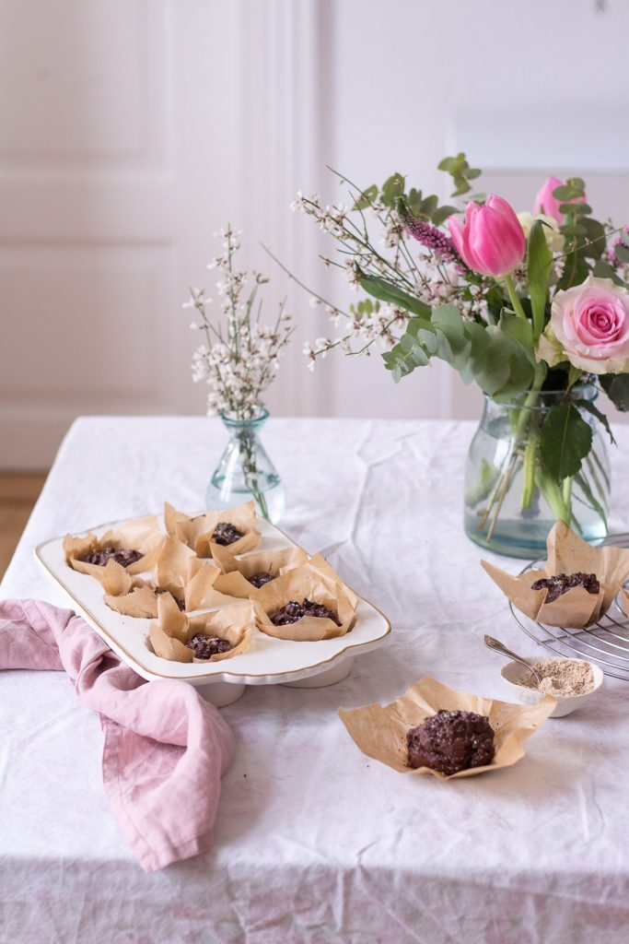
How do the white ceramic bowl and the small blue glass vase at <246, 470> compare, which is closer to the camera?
The white ceramic bowl.
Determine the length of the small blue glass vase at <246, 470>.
Approx. 0.1 meters.
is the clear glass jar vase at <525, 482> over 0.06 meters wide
Yes.
